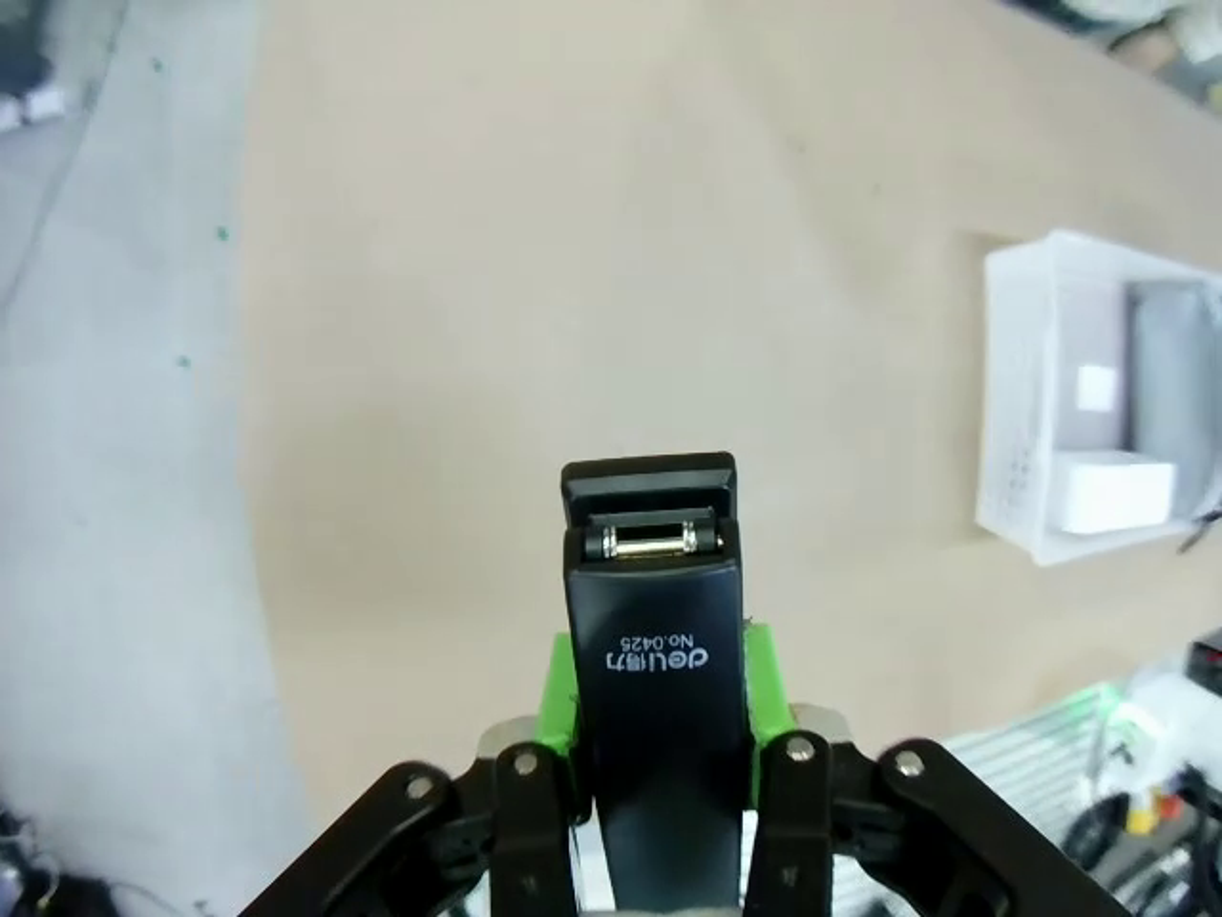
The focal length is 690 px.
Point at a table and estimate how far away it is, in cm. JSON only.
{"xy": [573, 230], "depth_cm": 36.0}
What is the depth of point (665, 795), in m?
0.11
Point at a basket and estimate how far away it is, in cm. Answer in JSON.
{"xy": [1012, 440], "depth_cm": 40.8}
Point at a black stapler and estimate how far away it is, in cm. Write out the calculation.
Pixel: (648, 574)
Opposite edges: (577, 689), (745, 677)
Size in the image = sqrt((745 - 577)^2 + (689 - 677)^2) = 168 px
Physical size ≈ 2.7 cm
Distance = focal length * physical size / size in the image = 690 * 2.7 / 168 = 11.1 cm
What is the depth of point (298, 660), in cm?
36.4
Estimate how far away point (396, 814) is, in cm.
9.0
